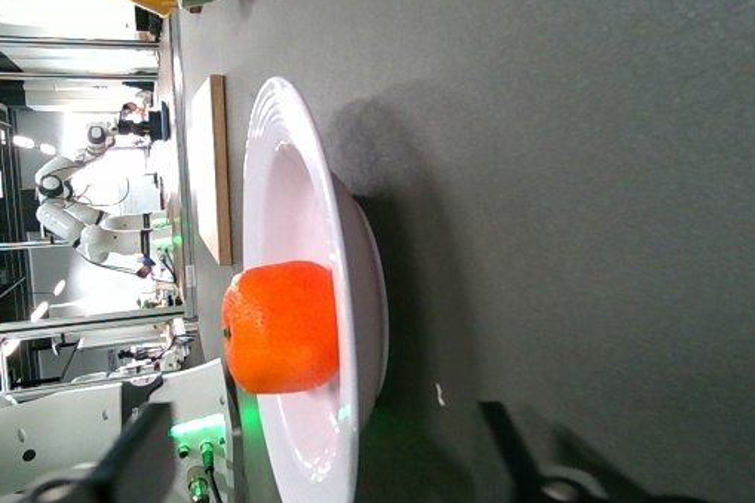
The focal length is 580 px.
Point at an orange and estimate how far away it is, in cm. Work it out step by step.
Pixel: (281, 334)
Endpoints: (274, 264), (286, 393)
Apparent size = sqrt((286 - 274)^2 + (393 - 264)^2) = 130 px
Actual size: about 6.2 cm
Depth = focal length * actual size / apparent size = 580 * 6.2 / 130 = 27.7 cm
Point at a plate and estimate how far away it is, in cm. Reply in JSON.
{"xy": [301, 214], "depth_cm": 31.4}
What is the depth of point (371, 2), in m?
0.242
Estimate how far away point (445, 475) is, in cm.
19.7
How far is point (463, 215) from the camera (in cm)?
18.0
